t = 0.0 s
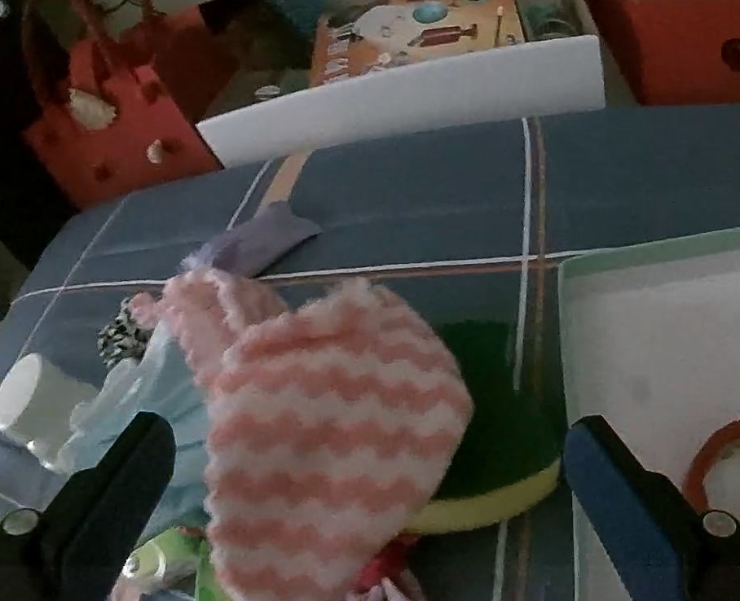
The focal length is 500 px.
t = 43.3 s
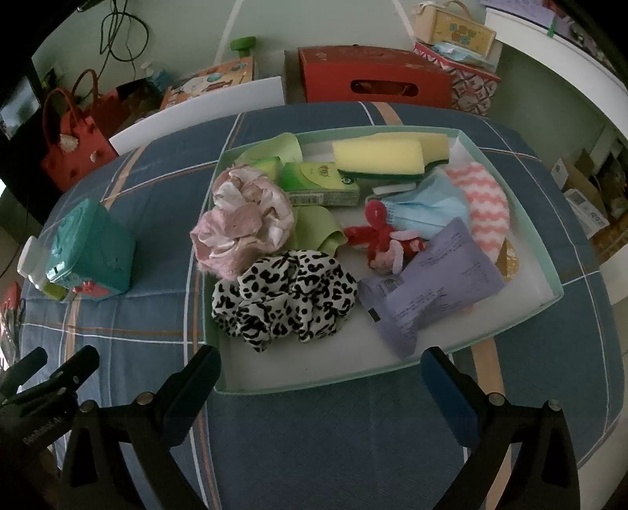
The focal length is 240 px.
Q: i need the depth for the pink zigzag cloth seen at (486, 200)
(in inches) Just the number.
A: 6.7
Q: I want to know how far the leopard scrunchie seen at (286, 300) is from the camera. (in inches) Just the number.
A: 5.6
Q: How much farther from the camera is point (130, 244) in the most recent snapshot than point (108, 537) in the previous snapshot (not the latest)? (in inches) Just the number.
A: 5.1
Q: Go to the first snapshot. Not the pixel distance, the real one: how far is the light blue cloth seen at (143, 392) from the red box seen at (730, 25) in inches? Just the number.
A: 20.8
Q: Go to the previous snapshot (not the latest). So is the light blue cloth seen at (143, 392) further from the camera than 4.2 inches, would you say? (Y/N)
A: Y
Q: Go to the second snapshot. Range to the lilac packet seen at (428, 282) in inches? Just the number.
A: 5.5
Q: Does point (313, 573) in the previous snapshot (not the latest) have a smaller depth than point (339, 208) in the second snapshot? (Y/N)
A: Y
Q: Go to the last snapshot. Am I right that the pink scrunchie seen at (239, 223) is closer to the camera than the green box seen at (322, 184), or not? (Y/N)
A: Y
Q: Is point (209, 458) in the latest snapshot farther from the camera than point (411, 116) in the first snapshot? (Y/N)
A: N
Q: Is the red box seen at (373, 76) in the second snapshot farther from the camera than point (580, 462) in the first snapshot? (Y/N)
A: Y
